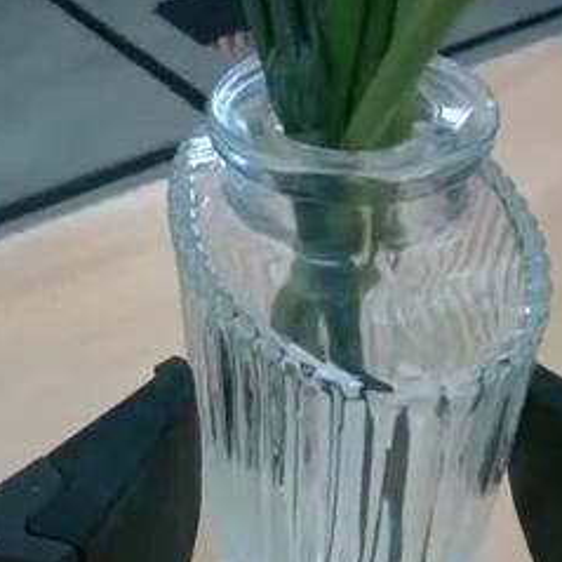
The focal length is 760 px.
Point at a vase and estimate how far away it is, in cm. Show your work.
Pixel: (363, 328)
Endpoints: (199, 386), (538, 344)
Apparent size = √((538 - 199)² + (386 - 344)²) = 342 px
Actual size ≈ 4.4 cm
Distance = focal length × actual size / apparent size = 760 × 4.4 / 342 = 9.8 cm
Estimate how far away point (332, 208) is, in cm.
8.8
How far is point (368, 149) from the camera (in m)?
0.088
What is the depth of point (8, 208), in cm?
199.9
